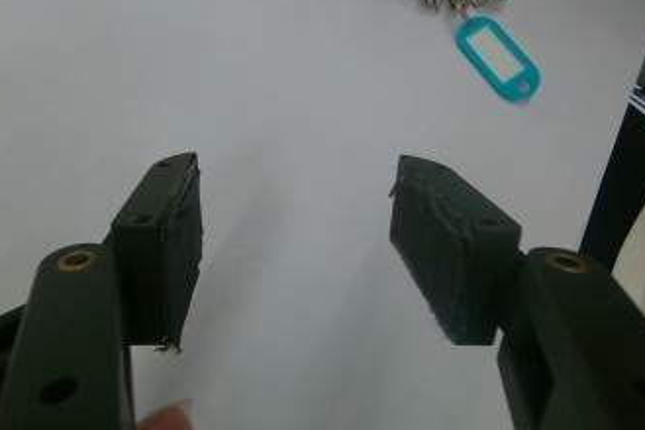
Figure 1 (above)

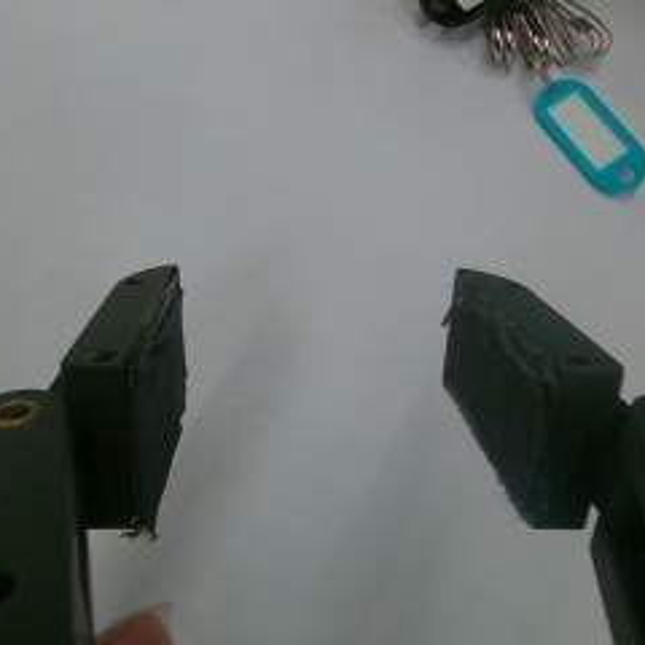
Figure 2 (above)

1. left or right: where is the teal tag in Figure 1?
Right
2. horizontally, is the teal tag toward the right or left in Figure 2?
Right
